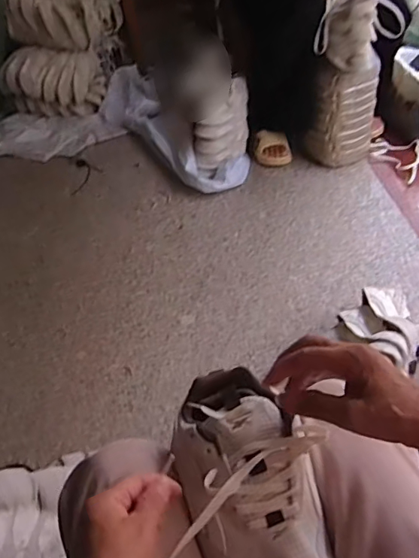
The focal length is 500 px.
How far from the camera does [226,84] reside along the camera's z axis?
4.979 ft

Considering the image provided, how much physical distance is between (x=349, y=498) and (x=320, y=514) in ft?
0.101

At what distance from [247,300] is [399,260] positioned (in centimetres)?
39.8

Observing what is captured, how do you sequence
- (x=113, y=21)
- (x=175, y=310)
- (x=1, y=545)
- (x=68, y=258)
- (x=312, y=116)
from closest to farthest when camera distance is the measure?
(x=1, y=545)
(x=175, y=310)
(x=68, y=258)
(x=312, y=116)
(x=113, y=21)

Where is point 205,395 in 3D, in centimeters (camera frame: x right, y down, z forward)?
(-0.4, 11.7, 48.8)

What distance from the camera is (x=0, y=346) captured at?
44.05 inches

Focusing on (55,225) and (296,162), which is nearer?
(55,225)

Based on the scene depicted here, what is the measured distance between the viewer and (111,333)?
1135 mm

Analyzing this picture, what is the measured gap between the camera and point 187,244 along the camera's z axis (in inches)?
52.46

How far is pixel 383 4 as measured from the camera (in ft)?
4.198

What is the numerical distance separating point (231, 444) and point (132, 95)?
1.613m

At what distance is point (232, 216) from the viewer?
1390 mm

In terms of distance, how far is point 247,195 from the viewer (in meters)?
1.447

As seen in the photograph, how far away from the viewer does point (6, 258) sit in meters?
1.337

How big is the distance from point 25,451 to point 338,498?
0.704 m

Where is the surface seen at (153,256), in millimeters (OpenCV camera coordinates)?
(-145, -58, 1310)

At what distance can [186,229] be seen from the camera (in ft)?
4.511

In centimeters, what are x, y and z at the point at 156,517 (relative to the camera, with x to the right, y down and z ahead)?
(-4.1, 18.6, 37.6)

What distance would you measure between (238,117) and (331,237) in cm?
46.9

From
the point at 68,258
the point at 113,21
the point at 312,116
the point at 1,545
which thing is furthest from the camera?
the point at 113,21

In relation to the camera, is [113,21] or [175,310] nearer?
[175,310]

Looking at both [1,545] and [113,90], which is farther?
[113,90]

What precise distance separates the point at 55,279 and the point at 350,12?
37.87 inches
